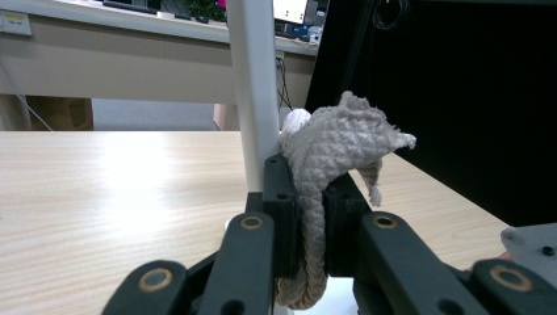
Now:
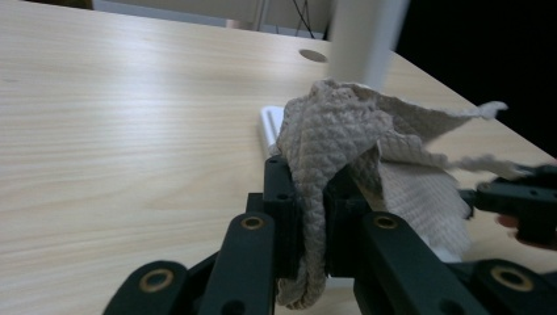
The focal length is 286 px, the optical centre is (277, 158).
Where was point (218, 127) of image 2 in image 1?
[193, 243]
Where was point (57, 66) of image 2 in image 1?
[46, 196]
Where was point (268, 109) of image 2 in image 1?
hidden
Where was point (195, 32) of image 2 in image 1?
[178, 140]
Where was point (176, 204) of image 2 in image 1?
out of view
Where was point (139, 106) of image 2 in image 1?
[119, 230]
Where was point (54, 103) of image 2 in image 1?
[38, 237]
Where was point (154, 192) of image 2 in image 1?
out of view
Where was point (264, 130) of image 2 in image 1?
hidden
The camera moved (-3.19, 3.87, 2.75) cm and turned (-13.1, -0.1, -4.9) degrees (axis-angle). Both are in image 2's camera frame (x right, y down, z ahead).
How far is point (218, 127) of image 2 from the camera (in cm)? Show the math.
Match in image 1: (193, 243)
Lens distortion: small
Corrected for the turn = (193, 243) rotated by (13.1, 0.1, 4.9) degrees = (193, 168)
Disparity in y = 168 - 127 = 41 px
Pixels from centre = 168 - 158 = 10 px
Depth = (focal length × move down - pixels from centre × move ahead) / disparity = (286 × 3.87 - 10 × 2.75) / 41 = (1106.82 - 27.5) / 41 = 1079.32 / 41 = 26.3 cm
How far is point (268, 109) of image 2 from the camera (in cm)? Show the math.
Match in image 1: hidden, so can't triangulate
Depth ≈ 26.4 cm
